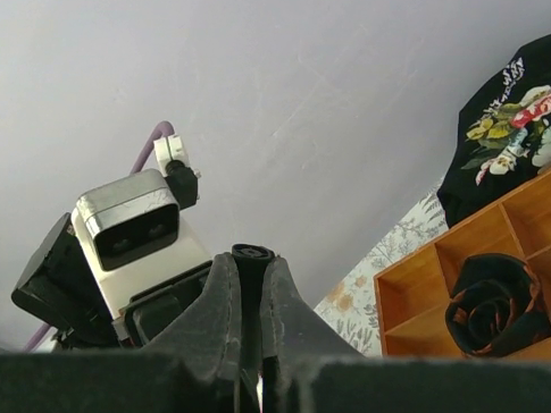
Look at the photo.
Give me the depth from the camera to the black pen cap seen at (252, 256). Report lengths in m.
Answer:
Around 0.138 m
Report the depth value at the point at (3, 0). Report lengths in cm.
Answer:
Around 54.8 cm
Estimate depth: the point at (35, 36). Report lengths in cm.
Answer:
Around 57.2 cm
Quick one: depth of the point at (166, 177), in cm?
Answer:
Around 24.1 cm
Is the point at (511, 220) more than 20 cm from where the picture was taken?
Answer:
Yes
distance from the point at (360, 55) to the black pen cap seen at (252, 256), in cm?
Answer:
Around 57.1 cm
